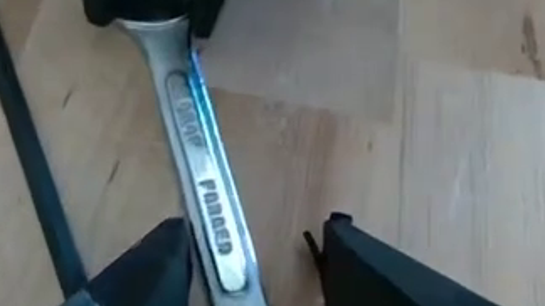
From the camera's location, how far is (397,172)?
0.342ft

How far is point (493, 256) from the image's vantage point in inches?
4.00

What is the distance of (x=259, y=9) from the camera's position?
0.111 m

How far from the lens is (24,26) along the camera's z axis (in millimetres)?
102

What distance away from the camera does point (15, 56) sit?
0.327ft

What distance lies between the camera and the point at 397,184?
0.103 metres
